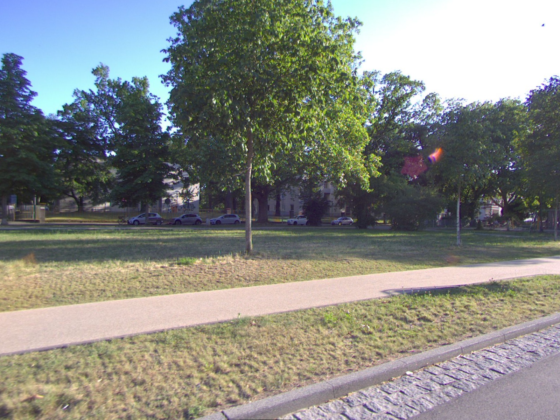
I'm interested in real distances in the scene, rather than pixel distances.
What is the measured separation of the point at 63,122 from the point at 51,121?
1306 mm

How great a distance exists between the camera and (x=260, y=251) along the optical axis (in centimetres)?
925

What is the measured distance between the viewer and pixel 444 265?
9970 mm

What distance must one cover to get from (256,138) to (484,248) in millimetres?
10132

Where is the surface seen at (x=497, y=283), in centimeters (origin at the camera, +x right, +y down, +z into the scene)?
(483, 157, 781)

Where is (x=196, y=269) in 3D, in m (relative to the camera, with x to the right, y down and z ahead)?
(-1.76, 1.21, 7.18)

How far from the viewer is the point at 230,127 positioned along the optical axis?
793 centimetres

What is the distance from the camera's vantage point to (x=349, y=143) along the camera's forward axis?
87.0ft

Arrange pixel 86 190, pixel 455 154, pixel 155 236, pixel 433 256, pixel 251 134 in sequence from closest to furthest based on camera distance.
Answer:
pixel 251 134 < pixel 433 256 < pixel 155 236 < pixel 455 154 < pixel 86 190

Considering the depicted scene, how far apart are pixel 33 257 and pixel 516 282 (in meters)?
11.4

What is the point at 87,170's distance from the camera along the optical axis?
4607cm

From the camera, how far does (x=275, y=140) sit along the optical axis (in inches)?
420

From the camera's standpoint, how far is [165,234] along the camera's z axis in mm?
16488

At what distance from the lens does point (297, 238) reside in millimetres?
16345

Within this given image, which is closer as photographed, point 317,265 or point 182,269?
point 182,269

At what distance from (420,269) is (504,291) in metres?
2.16

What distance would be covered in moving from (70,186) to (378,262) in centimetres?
4728

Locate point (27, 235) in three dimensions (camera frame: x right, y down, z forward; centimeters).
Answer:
(-1073, 103, 1428)

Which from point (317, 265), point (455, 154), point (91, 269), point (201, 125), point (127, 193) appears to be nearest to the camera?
point (91, 269)

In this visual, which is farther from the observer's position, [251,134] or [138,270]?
[251,134]

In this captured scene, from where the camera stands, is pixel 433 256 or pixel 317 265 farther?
pixel 433 256

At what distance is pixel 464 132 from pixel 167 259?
12479mm

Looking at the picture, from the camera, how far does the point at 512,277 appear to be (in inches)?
339
